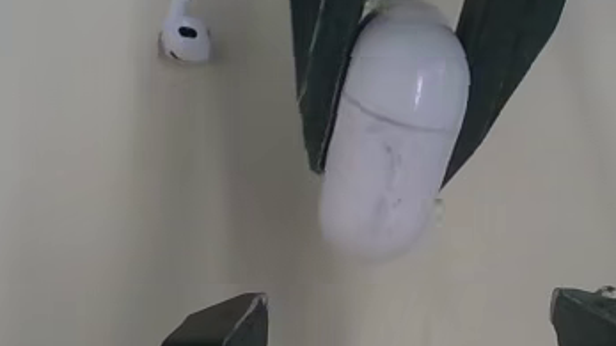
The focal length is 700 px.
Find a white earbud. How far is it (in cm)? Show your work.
Position in the image: (185, 38)
Opposite edges: (162, 27), (206, 27)
Size in the image = 206 - 162 = 44 px
Real size: about 1.4 cm
Depth = focal length * real size / size in the image = 700 * 1.4 / 44 = 22.3 cm
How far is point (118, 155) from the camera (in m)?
0.218
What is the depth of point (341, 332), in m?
0.196
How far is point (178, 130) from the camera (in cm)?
22.5
